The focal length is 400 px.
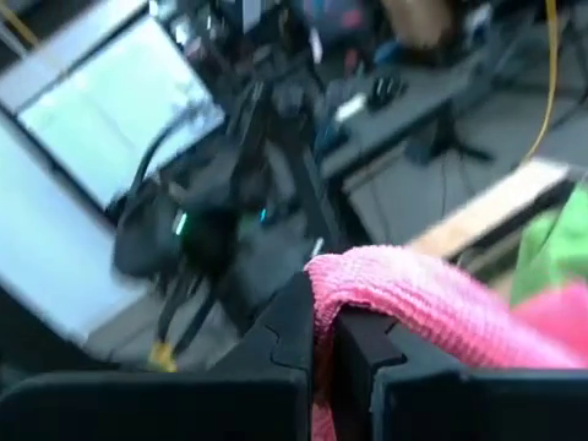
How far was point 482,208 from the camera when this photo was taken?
0.731 m

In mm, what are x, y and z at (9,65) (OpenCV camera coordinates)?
(-1930, -1050, 2618)

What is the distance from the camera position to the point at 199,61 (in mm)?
3054

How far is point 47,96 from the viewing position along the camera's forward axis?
2.760m

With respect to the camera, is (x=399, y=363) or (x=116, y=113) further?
(x=116, y=113)

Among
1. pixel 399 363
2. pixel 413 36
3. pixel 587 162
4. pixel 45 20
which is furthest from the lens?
pixel 45 20

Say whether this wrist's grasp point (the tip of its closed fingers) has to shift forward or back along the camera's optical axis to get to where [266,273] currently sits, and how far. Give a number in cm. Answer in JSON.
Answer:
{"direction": "forward", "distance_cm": 17.6}

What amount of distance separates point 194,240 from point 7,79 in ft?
10.411

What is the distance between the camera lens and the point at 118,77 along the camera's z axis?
282.0 centimetres

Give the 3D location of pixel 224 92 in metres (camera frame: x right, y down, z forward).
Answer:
(-0.560, -1.034, 3.201)

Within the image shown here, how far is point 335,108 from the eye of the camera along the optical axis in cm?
122.3

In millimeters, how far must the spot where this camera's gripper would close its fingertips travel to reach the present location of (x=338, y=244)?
446

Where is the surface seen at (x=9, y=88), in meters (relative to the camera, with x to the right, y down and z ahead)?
(-1.970, -0.911, 2.672)

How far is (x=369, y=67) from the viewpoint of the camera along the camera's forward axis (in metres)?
1.278

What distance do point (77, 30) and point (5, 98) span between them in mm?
703

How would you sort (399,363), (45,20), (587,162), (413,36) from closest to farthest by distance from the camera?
1. (399,363)
2. (587,162)
3. (413,36)
4. (45,20)

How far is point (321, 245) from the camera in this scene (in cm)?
54.7

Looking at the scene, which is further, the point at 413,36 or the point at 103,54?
the point at 103,54

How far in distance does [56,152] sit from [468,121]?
120.02 inches

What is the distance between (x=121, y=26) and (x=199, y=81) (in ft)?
2.045

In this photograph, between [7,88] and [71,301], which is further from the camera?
[71,301]

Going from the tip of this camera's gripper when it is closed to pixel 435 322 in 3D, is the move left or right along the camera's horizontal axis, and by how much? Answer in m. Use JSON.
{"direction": "right", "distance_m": 0.022}

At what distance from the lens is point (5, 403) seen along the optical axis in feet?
0.114

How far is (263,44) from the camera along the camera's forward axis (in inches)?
128.78

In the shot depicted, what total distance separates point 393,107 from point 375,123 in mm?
65

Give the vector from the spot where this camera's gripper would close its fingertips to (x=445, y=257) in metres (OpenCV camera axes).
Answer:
(0.247, 0.044, 0.569)

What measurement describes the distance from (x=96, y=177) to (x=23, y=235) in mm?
658
